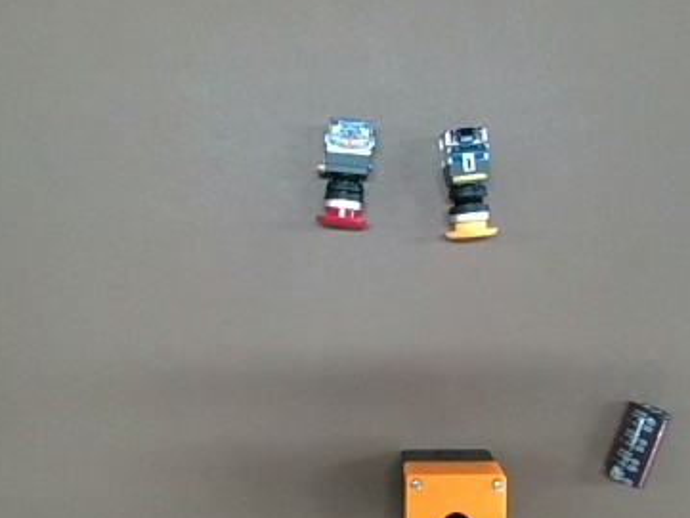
distance from camera to pixel (39, 429): 23.2 inches
camera range to pixel (488, 383): 23.0 inches
pixel (255, 226) camera depth: 22.8 inches
pixel (260, 388) range from camera: 23.1 inches
estimated depth of pixel (507, 302): 22.9 inches
